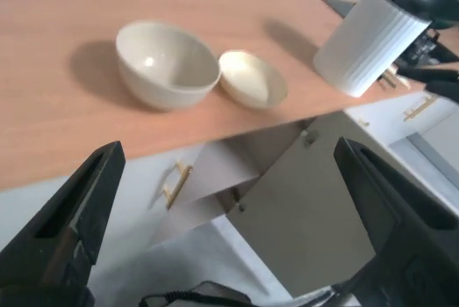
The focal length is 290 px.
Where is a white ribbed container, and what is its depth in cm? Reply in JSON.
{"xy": [365, 48], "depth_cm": 58.8}
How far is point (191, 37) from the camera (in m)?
0.416
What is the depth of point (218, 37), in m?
0.571
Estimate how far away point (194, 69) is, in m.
0.428
